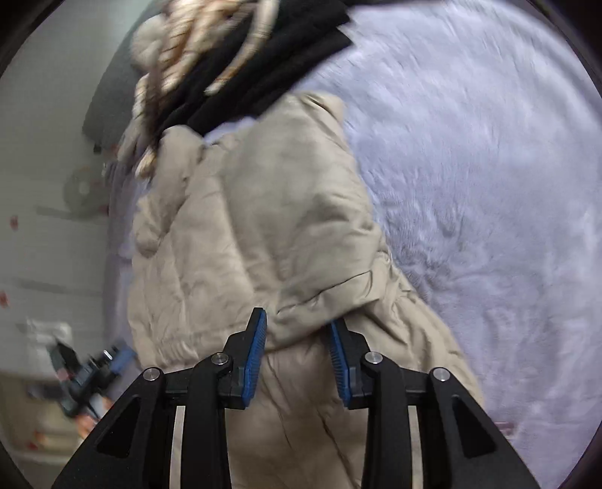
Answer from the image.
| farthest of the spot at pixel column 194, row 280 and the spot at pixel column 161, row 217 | The spot at pixel column 161, row 217 |
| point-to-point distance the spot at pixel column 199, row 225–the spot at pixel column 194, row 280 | 5.0 cm |
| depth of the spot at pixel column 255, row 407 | 15.1 cm |
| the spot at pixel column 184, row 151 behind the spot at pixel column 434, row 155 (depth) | 13.1 cm |
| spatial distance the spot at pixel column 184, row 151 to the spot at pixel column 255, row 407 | 30.1 cm |
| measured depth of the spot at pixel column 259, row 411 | 14.8 cm |
